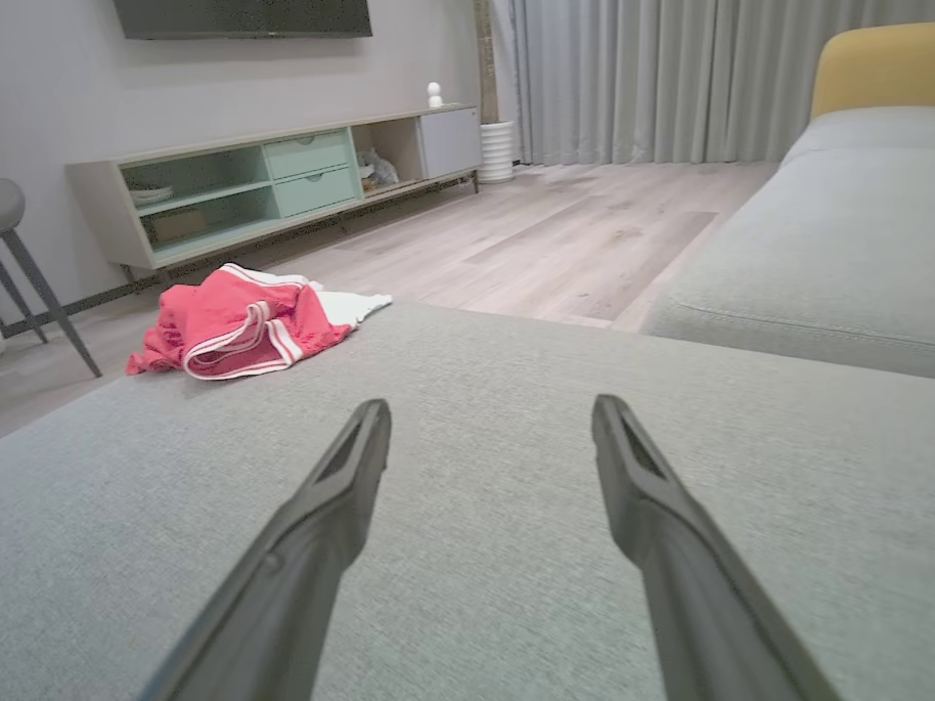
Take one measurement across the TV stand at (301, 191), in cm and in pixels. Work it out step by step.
Physical size ≈ 197.4 cm
Opposite edges: (90, 226), (480, 162)
Apparent size = √((480 − 90)² + (226 − 162)²) = 395 px
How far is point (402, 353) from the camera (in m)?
0.418
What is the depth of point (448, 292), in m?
1.623
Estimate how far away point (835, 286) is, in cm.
50.9
